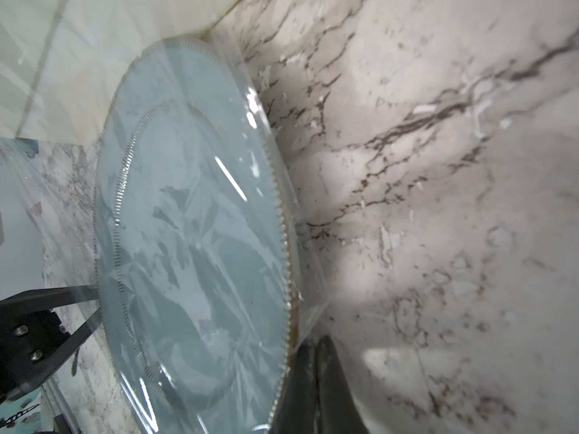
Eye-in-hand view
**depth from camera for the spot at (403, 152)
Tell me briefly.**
In this image, the depth of the spot at (403, 152) is roughly 0.076m.

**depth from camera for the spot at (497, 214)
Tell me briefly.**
In this image, the depth of the spot at (497, 214) is roughly 0.061m.

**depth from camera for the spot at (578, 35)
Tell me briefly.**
In this image, the depth of the spot at (578, 35) is roughly 0.050m.

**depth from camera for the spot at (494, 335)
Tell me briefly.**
In this image, the depth of the spot at (494, 335) is roughly 0.062m.

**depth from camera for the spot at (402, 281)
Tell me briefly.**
In this image, the depth of the spot at (402, 281) is roughly 0.077m.

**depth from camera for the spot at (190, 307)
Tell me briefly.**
In this image, the depth of the spot at (190, 307) is roughly 0.141m.

